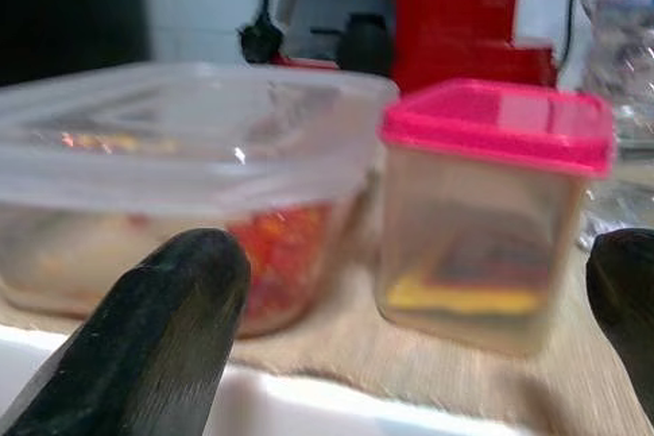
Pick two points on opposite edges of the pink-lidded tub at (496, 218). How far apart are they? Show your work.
True size ≈ 5.4 cm
Endpoints: (384, 201), (576, 230)
Size in pixels = √((576 − 384)² + (230 − 201)²) = 194 px
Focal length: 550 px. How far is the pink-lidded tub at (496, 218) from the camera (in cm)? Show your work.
Depth = focal length × true size / size in pixels = 550 × 5.4 / 194 = 15.3 cm
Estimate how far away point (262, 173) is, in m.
0.143
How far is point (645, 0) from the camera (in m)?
0.195
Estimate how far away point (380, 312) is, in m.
0.183
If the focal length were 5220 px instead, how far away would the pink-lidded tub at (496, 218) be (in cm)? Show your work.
Depth = focal length × true size / size in pixels = 5220 × 5.4 / 194 = 145.3 cm
